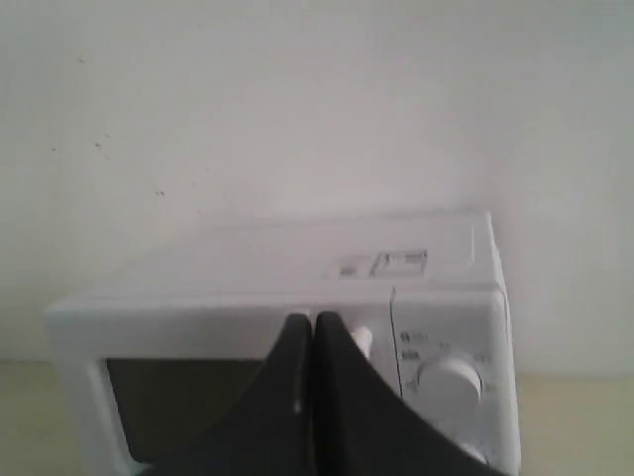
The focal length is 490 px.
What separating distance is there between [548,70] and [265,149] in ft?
1.234

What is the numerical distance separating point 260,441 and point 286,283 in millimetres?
383

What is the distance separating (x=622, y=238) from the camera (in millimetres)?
609

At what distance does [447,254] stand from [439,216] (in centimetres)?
17.4

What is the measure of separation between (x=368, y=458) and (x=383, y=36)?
0.624m

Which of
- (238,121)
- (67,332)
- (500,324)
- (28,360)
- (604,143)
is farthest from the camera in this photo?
(28,360)

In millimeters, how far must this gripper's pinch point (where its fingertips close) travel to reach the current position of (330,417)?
44

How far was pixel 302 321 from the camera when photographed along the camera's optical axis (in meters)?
0.109

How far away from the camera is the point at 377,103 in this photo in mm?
648

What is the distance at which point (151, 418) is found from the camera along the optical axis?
490mm

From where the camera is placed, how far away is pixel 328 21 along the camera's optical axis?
63.8 centimetres

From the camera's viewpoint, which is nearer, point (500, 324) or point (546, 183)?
point (500, 324)

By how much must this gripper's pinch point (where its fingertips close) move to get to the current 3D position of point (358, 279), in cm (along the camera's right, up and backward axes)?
(3.8, -2.3, -30.8)

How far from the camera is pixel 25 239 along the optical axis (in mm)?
903

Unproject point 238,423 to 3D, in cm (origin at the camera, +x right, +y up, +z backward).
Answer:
(-1.1, -3.0, -7.1)

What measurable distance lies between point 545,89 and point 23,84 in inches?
31.05

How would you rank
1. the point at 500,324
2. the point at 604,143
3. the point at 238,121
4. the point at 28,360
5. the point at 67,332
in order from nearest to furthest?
the point at 500,324
the point at 67,332
the point at 604,143
the point at 238,121
the point at 28,360

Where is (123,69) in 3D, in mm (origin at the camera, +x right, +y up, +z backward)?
(-291, 223, -747)

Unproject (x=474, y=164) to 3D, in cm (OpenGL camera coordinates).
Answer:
(20.6, 6.8, -63.7)

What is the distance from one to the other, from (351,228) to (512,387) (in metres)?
0.304

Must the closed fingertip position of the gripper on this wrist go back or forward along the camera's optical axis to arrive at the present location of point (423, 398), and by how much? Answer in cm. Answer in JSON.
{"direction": "forward", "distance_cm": 26.0}

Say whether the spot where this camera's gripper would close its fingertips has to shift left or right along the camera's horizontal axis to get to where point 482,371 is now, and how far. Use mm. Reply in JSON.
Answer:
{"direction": "right", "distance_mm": 123}

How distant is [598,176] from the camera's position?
1.963 feet

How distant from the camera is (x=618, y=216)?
60.3 centimetres

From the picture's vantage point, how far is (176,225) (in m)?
0.788

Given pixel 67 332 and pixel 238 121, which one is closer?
pixel 67 332

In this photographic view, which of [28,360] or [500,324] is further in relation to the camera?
[28,360]
